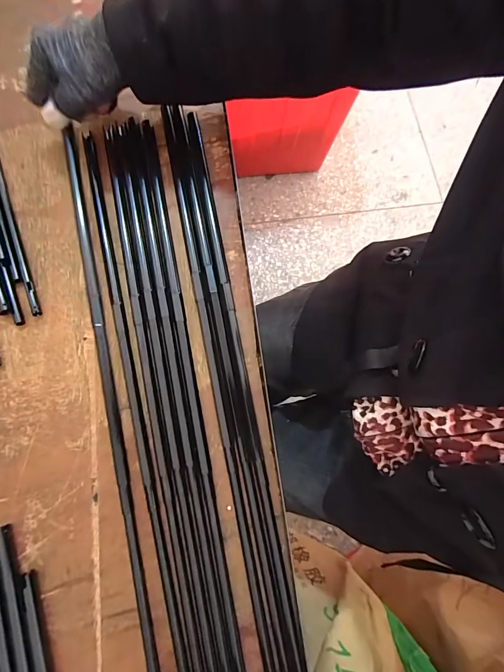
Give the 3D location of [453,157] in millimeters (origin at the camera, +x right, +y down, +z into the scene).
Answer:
(622, -560, 1103)

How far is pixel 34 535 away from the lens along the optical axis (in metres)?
0.282

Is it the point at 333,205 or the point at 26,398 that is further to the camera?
the point at 333,205

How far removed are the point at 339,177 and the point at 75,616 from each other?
117.1 cm

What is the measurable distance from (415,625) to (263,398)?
1.555 feet

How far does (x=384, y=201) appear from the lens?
1089 mm

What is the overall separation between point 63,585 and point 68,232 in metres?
0.313

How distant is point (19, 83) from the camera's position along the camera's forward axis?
0.371 meters

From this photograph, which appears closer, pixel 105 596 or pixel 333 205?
pixel 105 596

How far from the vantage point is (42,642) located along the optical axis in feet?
0.860

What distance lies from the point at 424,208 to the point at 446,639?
1.026 metres

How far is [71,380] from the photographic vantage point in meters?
0.310

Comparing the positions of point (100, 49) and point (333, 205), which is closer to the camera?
point (100, 49)

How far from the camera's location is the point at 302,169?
1.081 meters

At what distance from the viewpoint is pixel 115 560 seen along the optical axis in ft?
0.924

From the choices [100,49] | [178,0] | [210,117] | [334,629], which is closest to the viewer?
[178,0]

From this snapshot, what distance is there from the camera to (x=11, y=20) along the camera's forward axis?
392 mm

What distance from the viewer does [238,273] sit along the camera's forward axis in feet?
1.124

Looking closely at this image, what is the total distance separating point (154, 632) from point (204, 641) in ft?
0.128

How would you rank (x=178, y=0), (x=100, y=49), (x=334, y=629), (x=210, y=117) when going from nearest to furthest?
(x=178, y=0)
(x=100, y=49)
(x=210, y=117)
(x=334, y=629)

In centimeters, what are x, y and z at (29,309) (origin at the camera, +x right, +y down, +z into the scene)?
(-21.5, -2.6, 31.9)

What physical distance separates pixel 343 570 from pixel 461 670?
0.198m

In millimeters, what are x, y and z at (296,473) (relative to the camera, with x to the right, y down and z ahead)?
(52, 163, 431)
